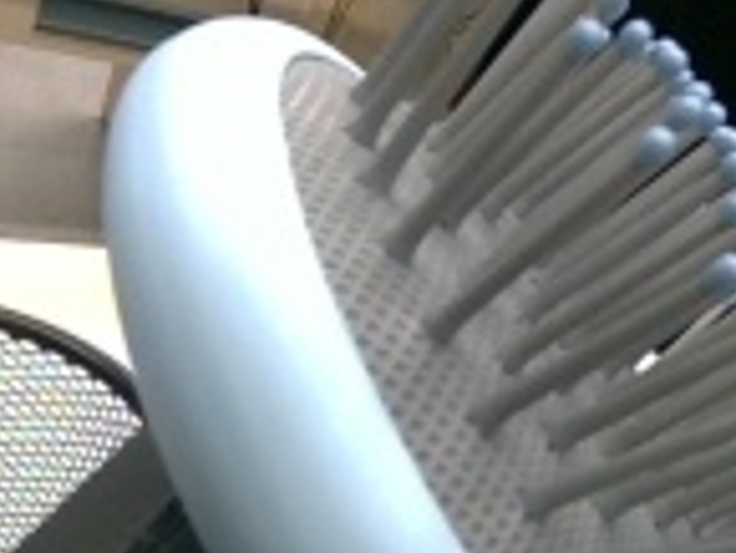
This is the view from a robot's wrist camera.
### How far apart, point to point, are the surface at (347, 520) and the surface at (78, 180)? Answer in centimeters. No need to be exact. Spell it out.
One hundred ninety-four centimetres

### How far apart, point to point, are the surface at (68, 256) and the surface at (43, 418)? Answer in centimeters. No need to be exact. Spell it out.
Twenty-eight centimetres

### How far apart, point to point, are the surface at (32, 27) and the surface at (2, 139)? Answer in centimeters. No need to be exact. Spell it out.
Fifty-two centimetres

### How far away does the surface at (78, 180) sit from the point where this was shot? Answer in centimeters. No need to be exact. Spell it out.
One hundred ninety-five centimetres

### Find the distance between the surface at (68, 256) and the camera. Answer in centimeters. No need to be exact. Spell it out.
Fifty-one centimetres

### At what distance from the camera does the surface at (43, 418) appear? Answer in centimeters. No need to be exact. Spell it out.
Twenty-four centimetres

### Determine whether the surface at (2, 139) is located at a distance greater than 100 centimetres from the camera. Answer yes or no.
Yes

